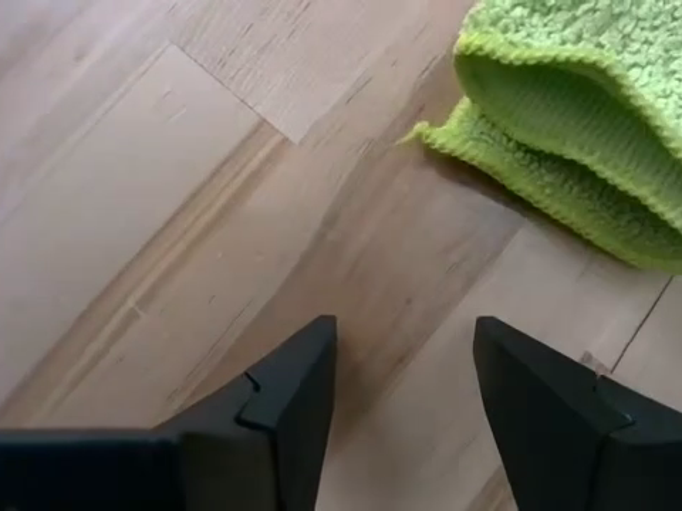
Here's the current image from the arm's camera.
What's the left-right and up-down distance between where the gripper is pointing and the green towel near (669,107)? To point right at the green towel, I need to shift 5.1cm right and 5.3cm up.
